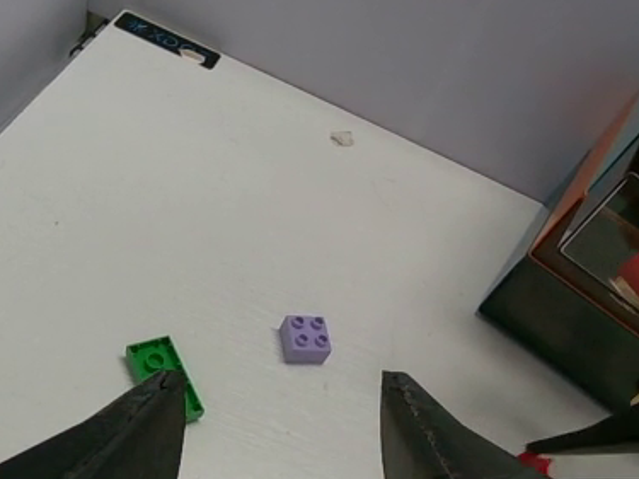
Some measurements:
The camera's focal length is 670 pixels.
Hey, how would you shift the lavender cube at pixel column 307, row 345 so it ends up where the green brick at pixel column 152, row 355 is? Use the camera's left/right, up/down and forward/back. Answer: Left by 108 mm; down by 5 mm; back by 40 mm.
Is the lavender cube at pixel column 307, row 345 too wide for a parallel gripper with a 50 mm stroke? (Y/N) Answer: N.
